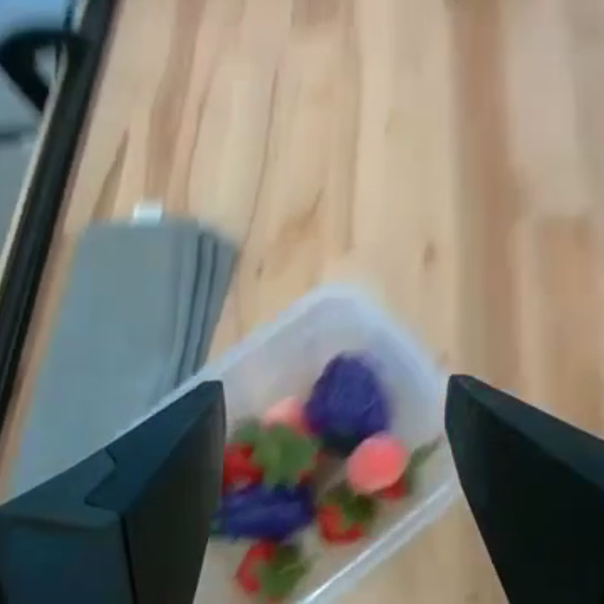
1. You're trying to reach the grey cloth at pixel x=151, y=269. Move left or right?
A) left
B) right
A
2. alignment move for the red strawberry at pixel x=346, y=510?
A) 2 cm to the left, 15 cm down
B) 2 cm to the right, 15 cm down
C) 2 cm to the left, 15 cm up
D) 2 cm to the right, 15 cm up
B
3. How far forward must the end effector still travel before its fingertips come level with the grey cloth at pixel x=151, y=269?
A) 15 cm
B) 28 cm
B
